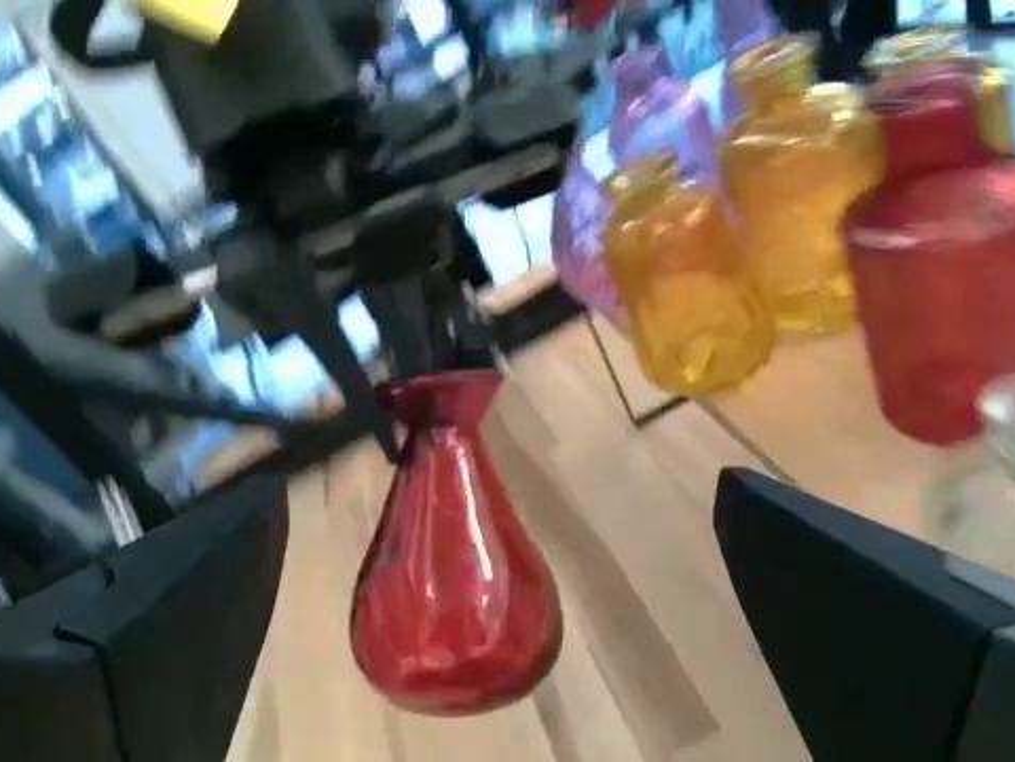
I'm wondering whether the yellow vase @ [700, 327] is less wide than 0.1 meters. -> Yes.
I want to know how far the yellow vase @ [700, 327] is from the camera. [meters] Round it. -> 0.31 meters.
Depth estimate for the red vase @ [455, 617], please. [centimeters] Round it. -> 20 centimeters.
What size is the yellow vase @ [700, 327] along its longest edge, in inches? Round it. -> 4 inches.
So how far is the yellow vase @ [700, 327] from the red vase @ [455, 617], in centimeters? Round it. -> 18 centimeters.
